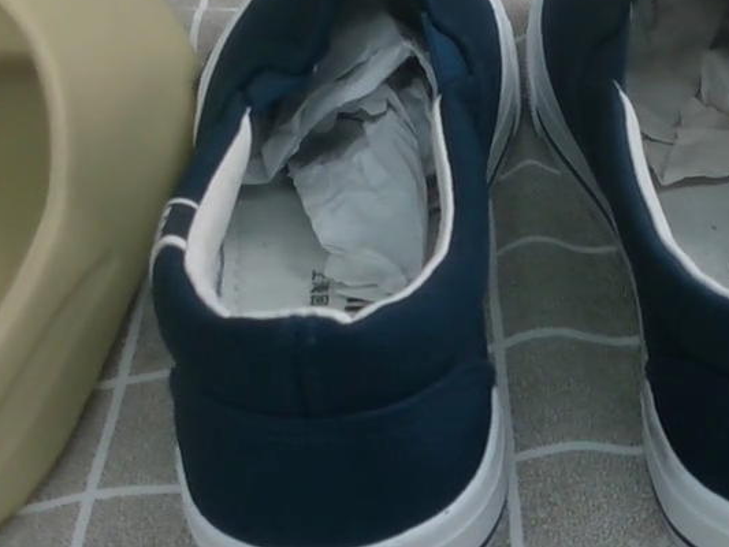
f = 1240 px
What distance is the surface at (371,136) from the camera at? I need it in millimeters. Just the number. 327
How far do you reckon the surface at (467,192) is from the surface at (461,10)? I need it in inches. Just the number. 3.2
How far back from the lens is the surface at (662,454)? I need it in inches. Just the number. 10.7
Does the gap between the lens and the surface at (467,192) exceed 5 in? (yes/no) yes
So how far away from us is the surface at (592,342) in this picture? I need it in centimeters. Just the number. 34.0
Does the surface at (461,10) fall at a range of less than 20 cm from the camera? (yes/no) no
